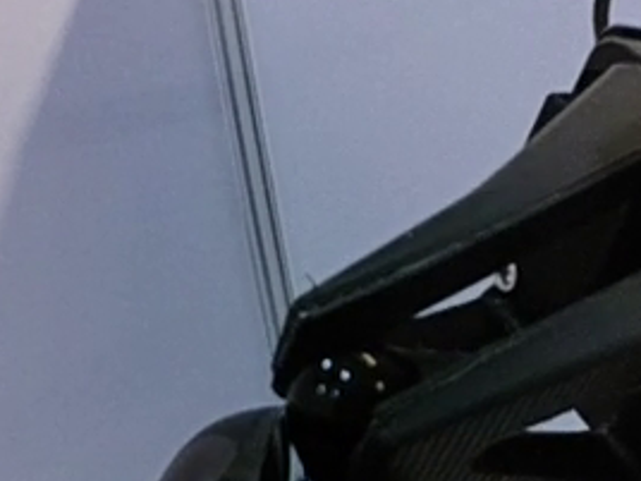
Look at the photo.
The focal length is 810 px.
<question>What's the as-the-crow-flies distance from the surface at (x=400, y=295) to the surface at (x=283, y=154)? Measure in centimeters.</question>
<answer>Estimated: 89.0 cm.</answer>
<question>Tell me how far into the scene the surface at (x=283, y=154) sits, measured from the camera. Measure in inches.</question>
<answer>Around 39.0 in.</answer>
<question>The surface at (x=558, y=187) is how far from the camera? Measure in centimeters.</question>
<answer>About 11.9 cm.</answer>
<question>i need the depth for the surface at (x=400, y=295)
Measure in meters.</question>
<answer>Looks like 0.109 m.</answer>
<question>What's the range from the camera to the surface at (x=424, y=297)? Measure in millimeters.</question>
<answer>111 mm.</answer>
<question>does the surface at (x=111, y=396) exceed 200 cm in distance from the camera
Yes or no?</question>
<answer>No</answer>
